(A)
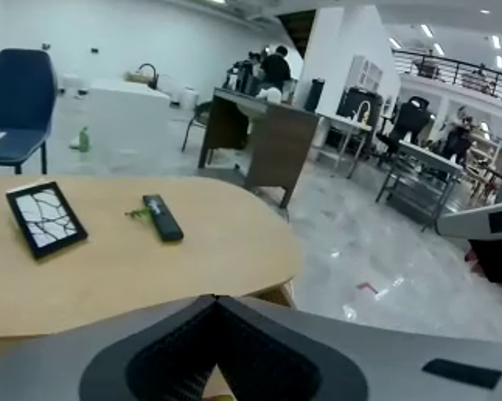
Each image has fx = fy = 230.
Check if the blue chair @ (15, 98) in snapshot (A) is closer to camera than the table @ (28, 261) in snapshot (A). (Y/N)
N
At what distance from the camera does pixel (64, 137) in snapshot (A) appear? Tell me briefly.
It's 1.90 m away.
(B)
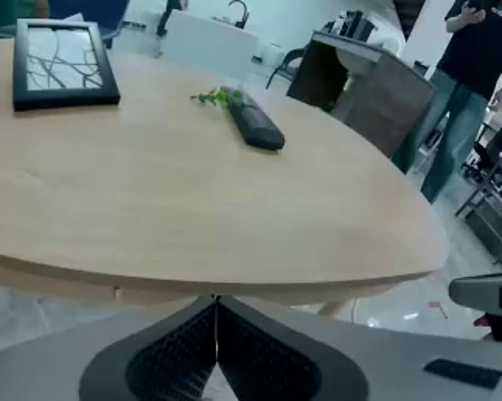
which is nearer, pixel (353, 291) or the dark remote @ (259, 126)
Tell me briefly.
I'd say pixel (353, 291).
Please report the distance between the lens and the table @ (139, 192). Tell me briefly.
Estimated at 0.15 m.
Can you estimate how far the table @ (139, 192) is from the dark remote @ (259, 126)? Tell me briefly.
The distance is about 0.16 m.
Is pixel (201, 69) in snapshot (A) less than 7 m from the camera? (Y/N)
Y
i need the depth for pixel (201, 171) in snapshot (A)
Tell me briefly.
Roughly 2.08 m.
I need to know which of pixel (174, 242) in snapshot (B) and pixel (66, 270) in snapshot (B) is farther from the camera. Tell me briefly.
I'd go with pixel (174, 242) in snapshot (B).
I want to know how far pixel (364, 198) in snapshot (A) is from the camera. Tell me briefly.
Approximately 2.76 m.
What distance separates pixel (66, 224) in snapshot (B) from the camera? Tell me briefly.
Approximately 0.11 m.
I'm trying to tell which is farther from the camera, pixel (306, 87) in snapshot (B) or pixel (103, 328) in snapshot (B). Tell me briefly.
My answer is pixel (306, 87) in snapshot (B).
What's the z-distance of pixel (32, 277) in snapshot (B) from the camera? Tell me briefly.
About 0.09 m.
